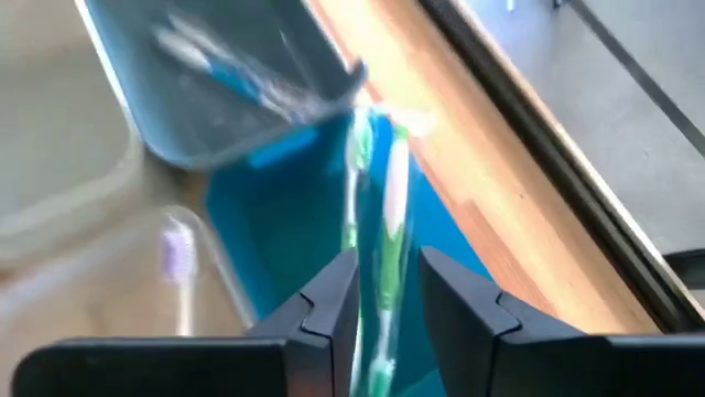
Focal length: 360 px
the whitish toothbrush at 358,142 left/right of gripper ... left
lateral correction for the bright-blue bin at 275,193 ... 7 cm to the left
the bright-blue bin along-axis distance ahead of gripper ... 16 cm
EE-frame vertical error the whitish toothbrush at 358,142 ... 1 cm up
camera-to-whitish toothbrush at 358,142 distance ... 22 cm
